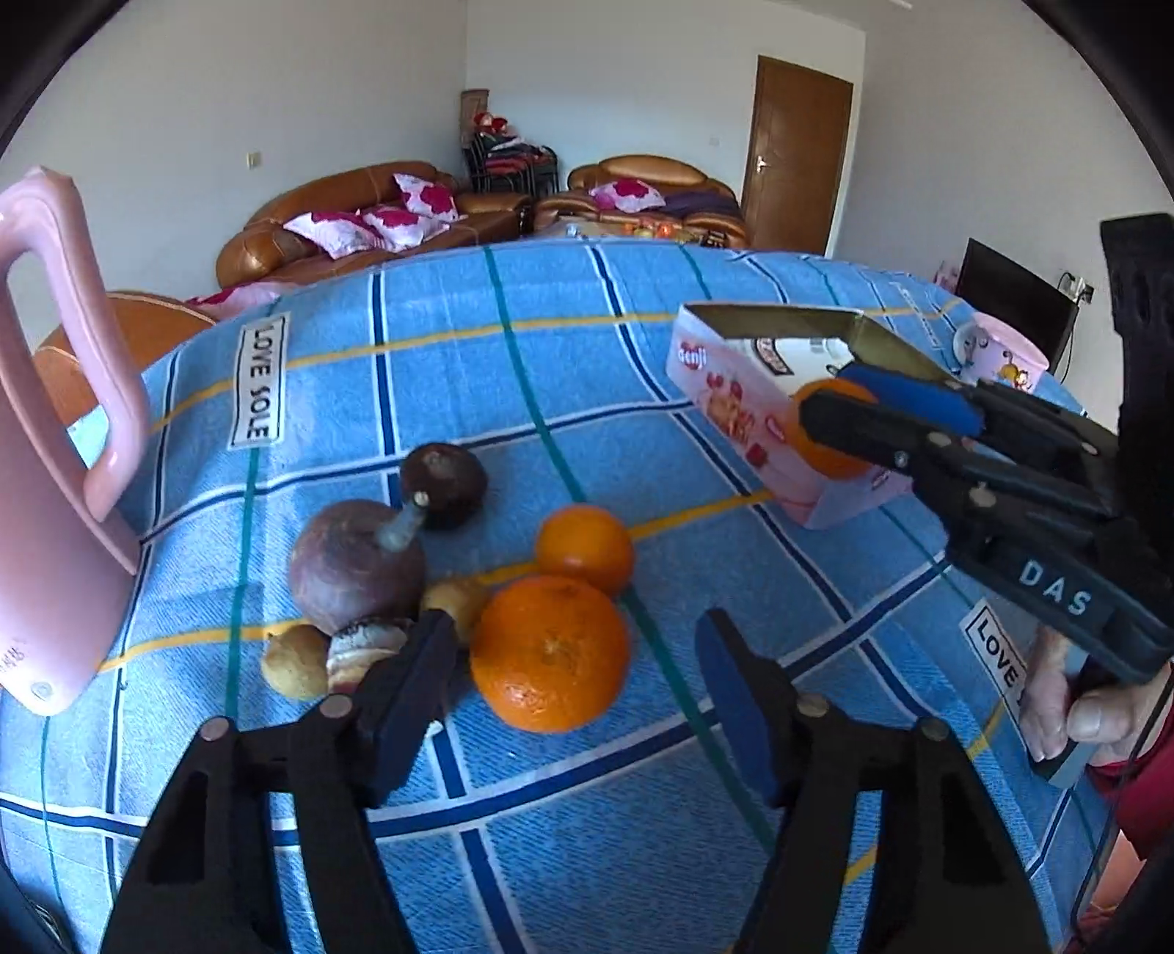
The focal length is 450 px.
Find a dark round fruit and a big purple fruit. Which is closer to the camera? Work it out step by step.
Dark round fruit: pixel (445, 478), depth ≈ 17.6 cm
Big purple fruit: pixel (353, 573), depth ≈ 11.9 cm
Comparison: 11.9 < 17.6
Closer to the camera: big purple fruit
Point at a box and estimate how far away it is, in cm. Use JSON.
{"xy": [705, 368], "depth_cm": 23.3}
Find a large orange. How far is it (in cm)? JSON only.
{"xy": [551, 654], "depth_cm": 11.0}
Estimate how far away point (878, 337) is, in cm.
29.4
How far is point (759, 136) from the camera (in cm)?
274.0
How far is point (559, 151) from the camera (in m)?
3.160
